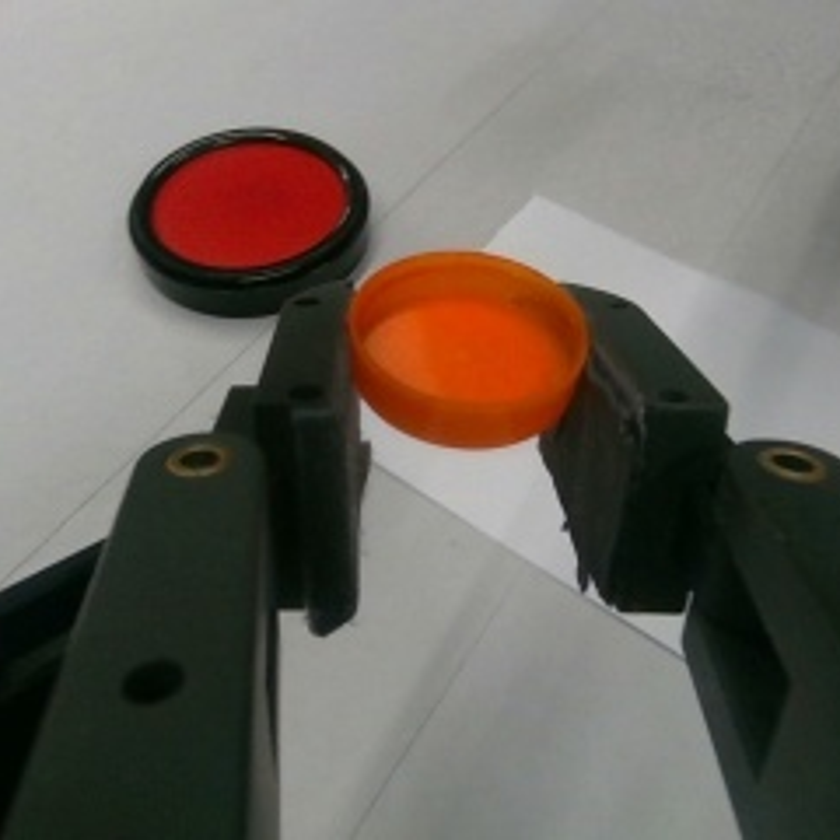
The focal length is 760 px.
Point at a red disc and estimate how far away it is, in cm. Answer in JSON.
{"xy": [250, 201], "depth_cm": 21.9}
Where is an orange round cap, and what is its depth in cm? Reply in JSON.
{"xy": [467, 327], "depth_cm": 7.9}
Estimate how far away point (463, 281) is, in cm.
8.1
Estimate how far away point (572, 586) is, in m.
0.17
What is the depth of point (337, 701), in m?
0.15
